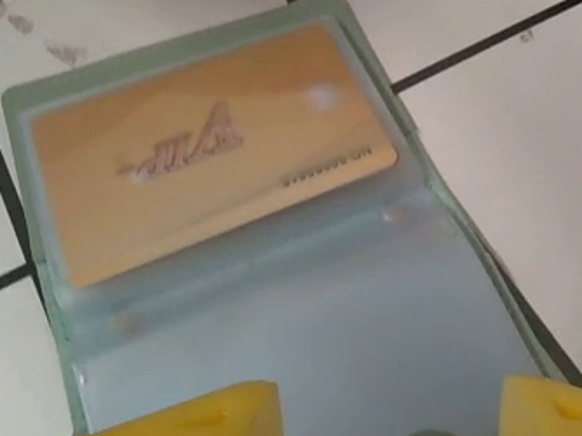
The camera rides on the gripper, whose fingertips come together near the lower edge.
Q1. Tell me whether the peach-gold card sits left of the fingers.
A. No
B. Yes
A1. B

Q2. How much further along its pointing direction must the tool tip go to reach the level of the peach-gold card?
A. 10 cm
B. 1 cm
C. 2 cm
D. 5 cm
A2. A

